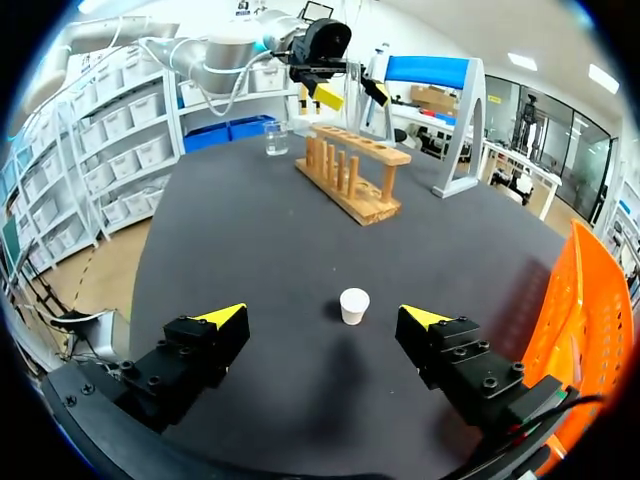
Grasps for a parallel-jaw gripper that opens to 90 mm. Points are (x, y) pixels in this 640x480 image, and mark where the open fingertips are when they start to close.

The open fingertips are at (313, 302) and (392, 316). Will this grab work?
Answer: Yes

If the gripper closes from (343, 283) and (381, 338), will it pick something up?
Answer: Yes

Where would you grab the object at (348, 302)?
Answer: [[325, 308], [378, 317]]

